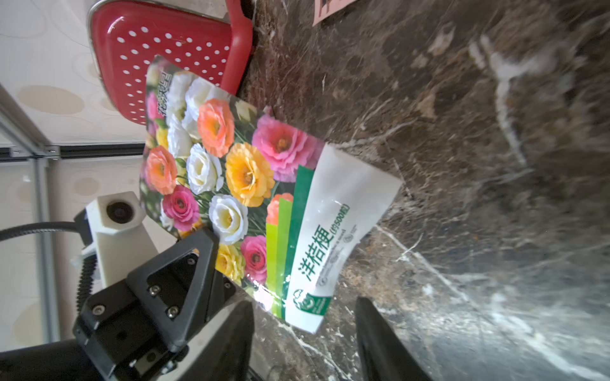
tool tip to the flower-print seed packet at [247, 171] along axis:
0.052 meters
finger alignment to the flower-print seed packet at [247, 171]:
Left 0.033 meters / up 0.041 meters
